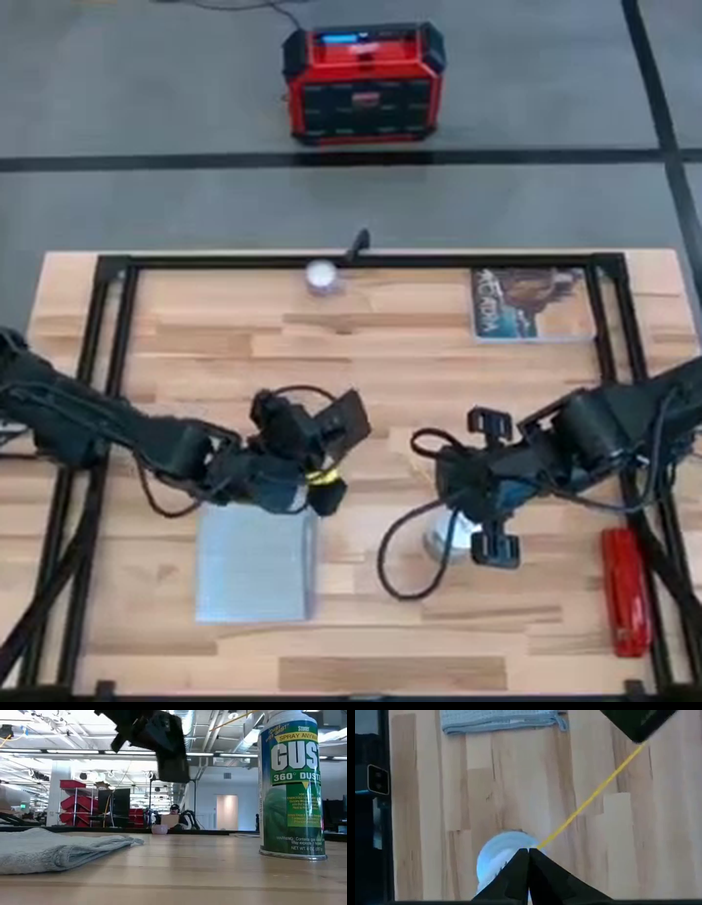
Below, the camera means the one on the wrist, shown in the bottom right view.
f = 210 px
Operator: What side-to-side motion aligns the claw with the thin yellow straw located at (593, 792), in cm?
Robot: Estimate: 12.6 cm to the right.
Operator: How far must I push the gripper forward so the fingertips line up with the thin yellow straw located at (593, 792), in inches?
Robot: About 9.2 in, forward only.
